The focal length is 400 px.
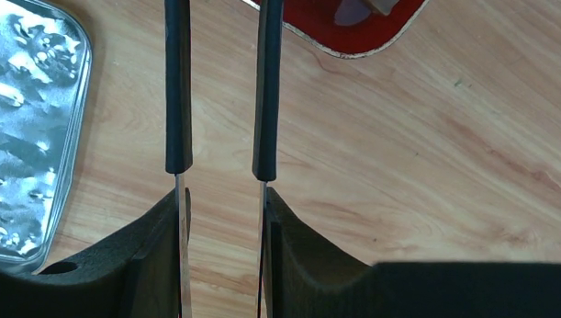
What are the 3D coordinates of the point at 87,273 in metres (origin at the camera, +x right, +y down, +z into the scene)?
(-0.034, 0.020, 0.067)

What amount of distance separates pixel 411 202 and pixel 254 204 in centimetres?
12.1

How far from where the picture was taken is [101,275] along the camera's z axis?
64 mm

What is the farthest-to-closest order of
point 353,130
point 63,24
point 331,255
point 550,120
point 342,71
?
point 550,120 > point 353,130 > point 342,71 > point 63,24 > point 331,255

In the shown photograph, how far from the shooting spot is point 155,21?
19.0 centimetres

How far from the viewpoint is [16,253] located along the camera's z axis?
249mm

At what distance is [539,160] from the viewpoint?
313 millimetres

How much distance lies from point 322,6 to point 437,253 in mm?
243

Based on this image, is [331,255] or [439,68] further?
[439,68]

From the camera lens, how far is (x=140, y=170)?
238 millimetres

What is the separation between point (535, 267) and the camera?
37 millimetres

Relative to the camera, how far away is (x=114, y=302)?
2.35 inches

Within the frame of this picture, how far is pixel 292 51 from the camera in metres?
0.217

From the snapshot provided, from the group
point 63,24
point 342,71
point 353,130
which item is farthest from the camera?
point 353,130

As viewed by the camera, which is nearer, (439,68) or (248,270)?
(439,68)

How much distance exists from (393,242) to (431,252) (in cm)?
4.3

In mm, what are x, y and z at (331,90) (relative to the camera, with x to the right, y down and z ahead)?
(30, -41, 237)

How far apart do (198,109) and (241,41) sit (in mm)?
46

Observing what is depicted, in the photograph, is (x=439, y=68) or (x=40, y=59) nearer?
(x=40, y=59)

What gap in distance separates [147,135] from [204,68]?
53 mm

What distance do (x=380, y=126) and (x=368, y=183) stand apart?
0.047m

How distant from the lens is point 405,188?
0.981 ft

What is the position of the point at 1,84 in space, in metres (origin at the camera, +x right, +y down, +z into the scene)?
(-0.143, -0.038, 0.187)
